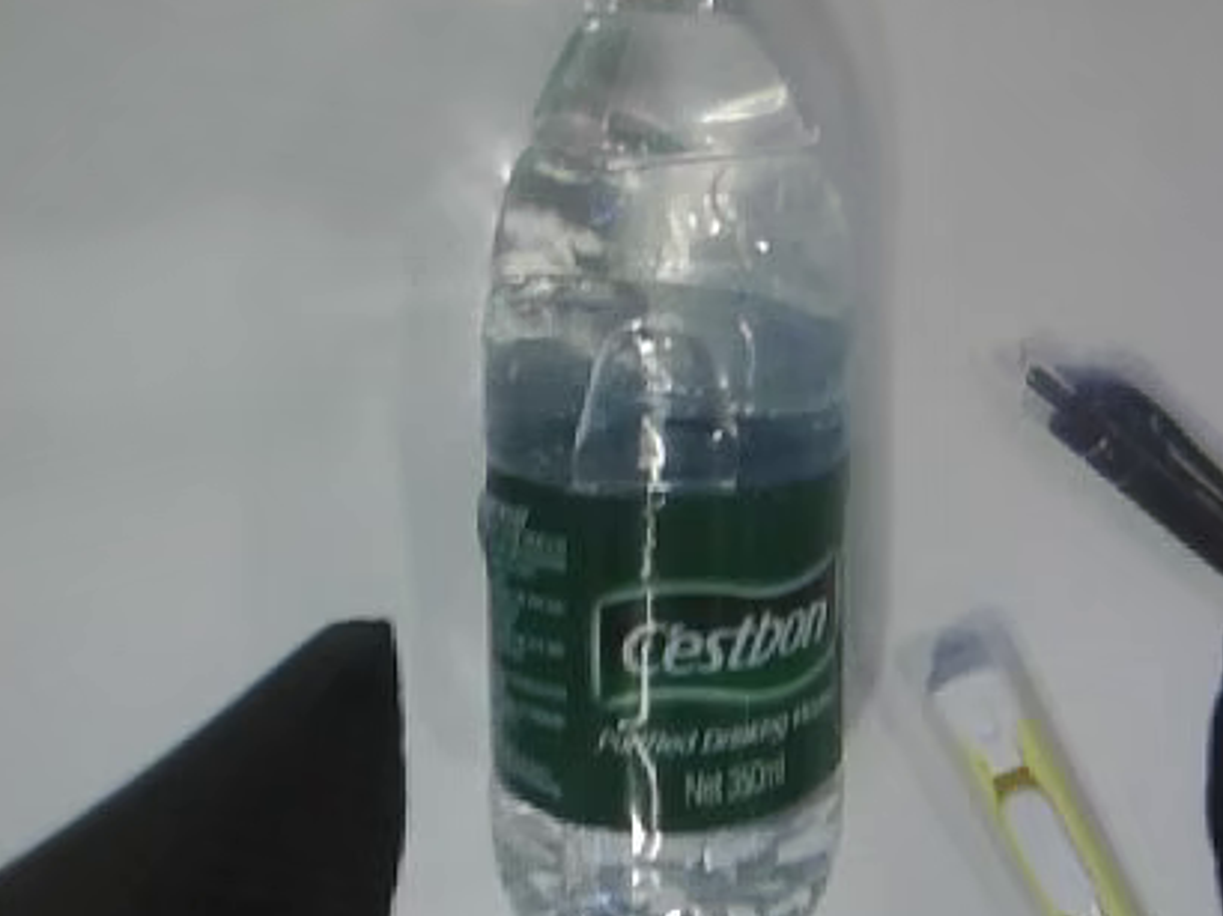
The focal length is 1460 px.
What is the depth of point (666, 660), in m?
0.221
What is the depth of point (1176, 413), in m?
0.267
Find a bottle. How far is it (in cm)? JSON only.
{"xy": [669, 302], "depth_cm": 21.8}
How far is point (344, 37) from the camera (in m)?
0.262
